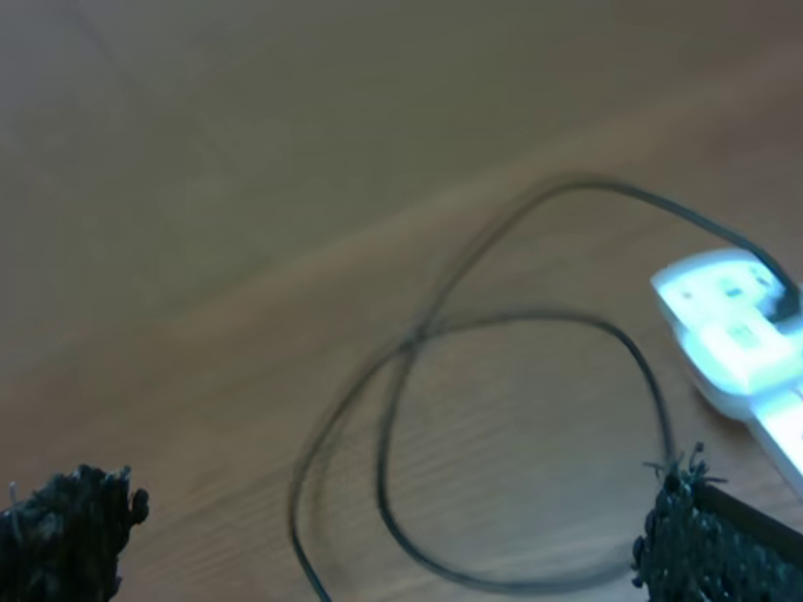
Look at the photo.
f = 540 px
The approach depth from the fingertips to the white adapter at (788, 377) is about 5.6 inches.
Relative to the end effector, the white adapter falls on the right.
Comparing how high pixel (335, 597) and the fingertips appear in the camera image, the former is lower.
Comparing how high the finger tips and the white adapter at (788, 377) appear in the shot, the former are lower.
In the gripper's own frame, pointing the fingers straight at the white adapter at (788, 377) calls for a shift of 7.2 inches to the right and 2.6 inches down.
